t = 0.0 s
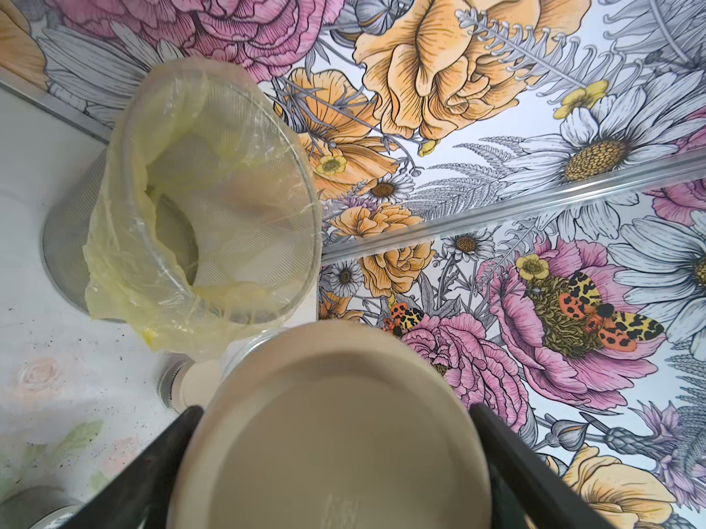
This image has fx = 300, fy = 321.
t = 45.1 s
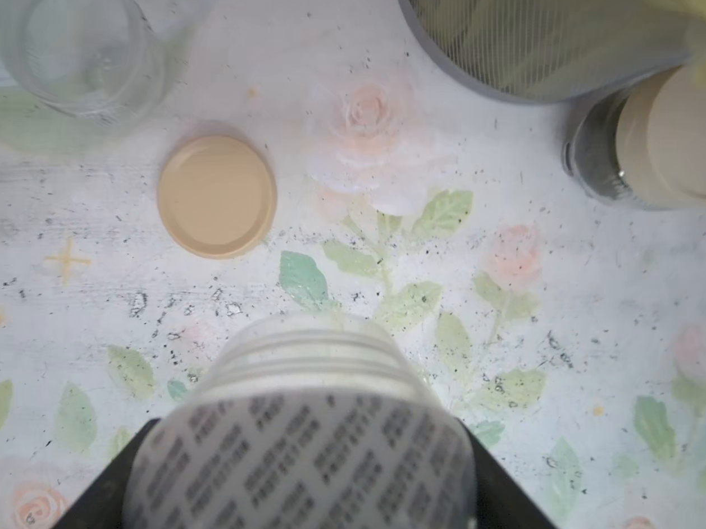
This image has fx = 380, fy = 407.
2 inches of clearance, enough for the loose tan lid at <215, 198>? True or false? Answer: False.
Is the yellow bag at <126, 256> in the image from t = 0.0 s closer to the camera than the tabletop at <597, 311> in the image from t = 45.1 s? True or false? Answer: True.
